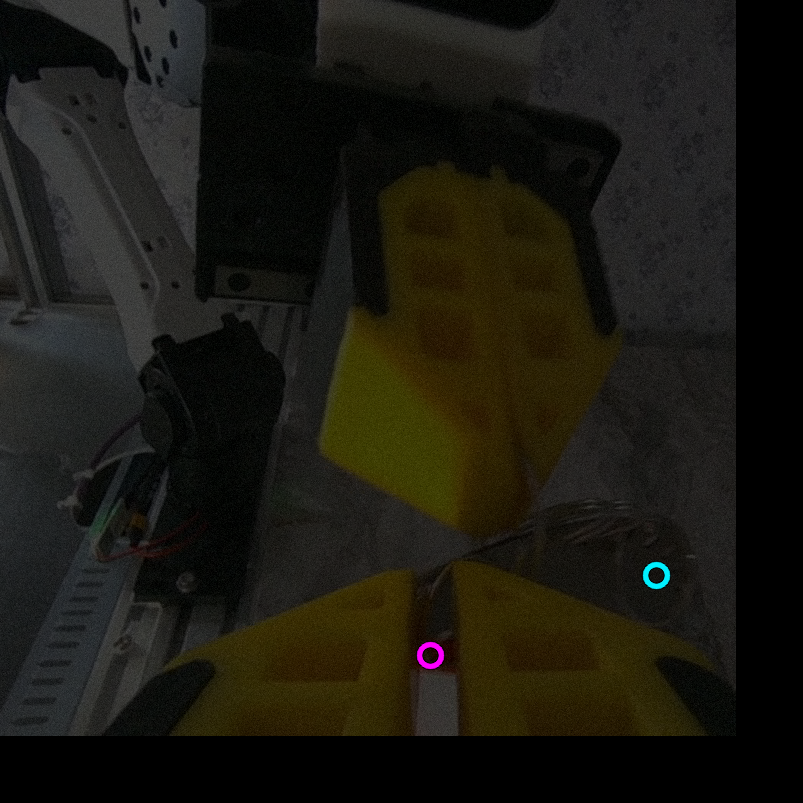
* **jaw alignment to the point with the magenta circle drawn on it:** left by 1 millimeter, down by 5 millimeters
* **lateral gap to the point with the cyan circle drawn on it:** right by 42 millimeters
